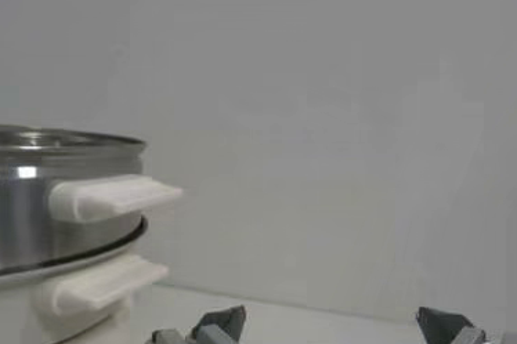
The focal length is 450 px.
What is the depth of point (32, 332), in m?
0.281
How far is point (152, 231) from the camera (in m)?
0.659
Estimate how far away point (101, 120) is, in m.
0.645
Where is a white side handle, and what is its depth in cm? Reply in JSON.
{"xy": [90, 201], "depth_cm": 26.9}
